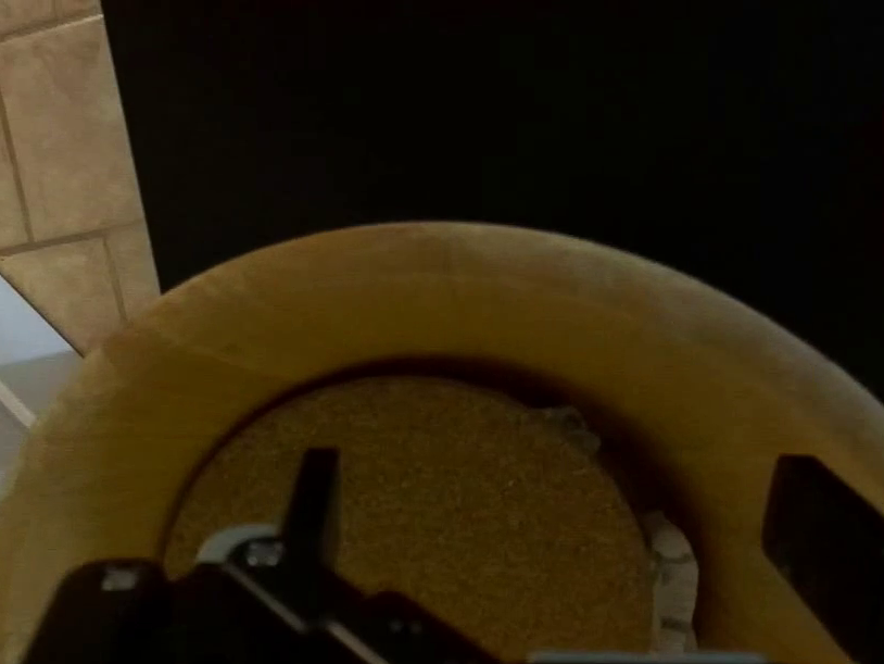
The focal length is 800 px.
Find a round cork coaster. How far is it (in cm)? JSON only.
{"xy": [489, 528], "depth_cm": 28.5}
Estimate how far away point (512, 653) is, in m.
0.291
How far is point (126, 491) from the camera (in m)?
0.277
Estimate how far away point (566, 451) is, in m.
0.276
